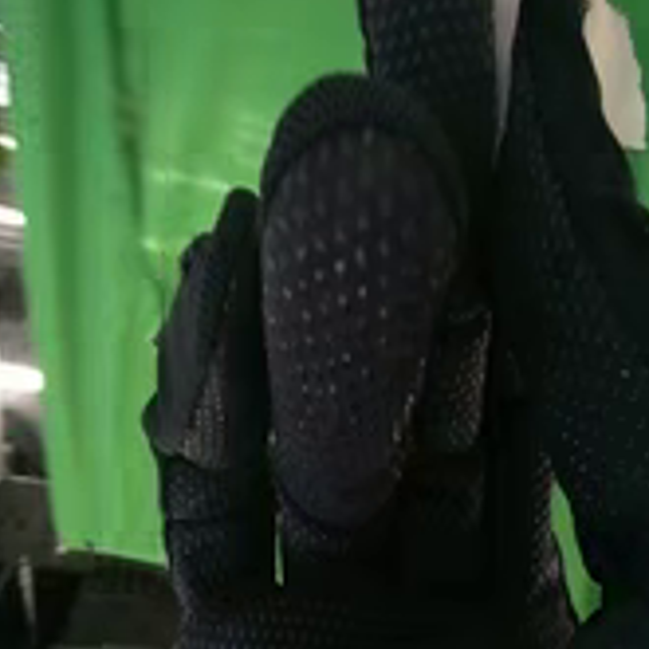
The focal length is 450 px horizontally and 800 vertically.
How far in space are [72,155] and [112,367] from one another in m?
0.332

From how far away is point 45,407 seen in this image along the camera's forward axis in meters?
1.303

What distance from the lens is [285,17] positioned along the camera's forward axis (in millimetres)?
1097

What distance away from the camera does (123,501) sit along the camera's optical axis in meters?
1.375

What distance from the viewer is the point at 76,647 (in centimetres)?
264.0

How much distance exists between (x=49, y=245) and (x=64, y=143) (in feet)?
0.527

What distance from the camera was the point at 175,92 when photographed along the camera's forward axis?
113.8 cm

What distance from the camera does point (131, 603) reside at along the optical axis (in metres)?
2.786

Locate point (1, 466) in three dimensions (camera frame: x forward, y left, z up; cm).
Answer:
(345.5, 238.4, -59.4)

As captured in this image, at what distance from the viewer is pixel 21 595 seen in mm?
2912

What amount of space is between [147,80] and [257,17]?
0.955 ft

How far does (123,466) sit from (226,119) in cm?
66.0

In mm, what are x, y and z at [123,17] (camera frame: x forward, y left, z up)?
(1116, 482, 417)

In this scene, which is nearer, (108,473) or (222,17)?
(222,17)

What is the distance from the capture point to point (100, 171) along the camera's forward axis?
1181mm

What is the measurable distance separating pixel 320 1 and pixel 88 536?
1119 mm

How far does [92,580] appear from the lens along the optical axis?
2893mm

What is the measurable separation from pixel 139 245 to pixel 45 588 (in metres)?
2.380

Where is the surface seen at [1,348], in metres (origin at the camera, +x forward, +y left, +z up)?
(3.347, 2.302, -0.097)
